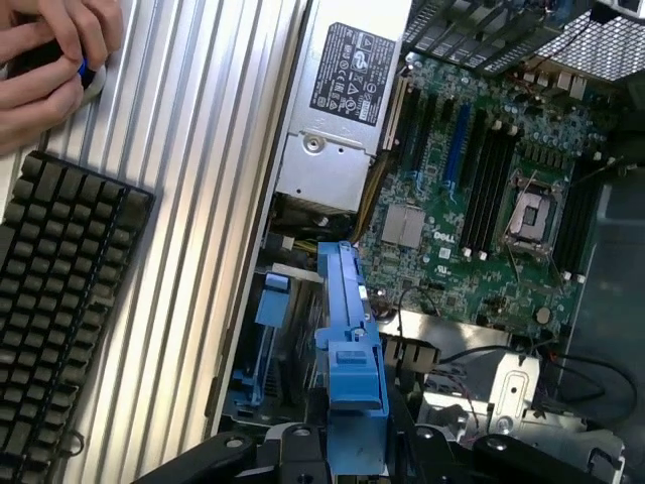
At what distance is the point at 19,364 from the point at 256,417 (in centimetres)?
26.0

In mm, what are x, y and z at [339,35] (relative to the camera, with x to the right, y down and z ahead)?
(12, -149, 279)

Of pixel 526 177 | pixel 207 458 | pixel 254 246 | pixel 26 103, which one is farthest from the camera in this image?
pixel 526 177

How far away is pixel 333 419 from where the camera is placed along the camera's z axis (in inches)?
4.47

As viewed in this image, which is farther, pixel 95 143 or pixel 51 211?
pixel 95 143

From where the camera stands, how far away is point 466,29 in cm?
37.8

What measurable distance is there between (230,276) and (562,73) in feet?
1.426

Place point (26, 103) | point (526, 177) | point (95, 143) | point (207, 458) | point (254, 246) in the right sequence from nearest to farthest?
point (207, 458) < point (254, 246) < point (26, 103) < point (95, 143) < point (526, 177)

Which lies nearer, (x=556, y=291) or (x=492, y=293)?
(x=556, y=291)

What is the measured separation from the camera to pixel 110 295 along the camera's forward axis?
1.296ft

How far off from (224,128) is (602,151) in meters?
0.450

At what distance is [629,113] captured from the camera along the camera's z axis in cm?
46.7

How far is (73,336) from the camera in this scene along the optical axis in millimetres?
391

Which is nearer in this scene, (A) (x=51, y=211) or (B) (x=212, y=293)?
(A) (x=51, y=211)

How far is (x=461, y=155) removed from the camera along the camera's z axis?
0.451 meters

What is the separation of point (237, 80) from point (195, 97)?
5.0 cm

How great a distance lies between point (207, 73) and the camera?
427 mm

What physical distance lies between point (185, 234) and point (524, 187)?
0.392 meters

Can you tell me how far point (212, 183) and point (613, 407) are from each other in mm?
493

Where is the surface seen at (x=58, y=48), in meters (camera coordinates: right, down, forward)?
(-0.243, -0.183, 0.362)

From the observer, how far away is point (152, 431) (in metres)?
0.443

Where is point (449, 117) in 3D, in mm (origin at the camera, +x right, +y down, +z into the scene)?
(143, -144, 441)

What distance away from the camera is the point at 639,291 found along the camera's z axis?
16.56 inches
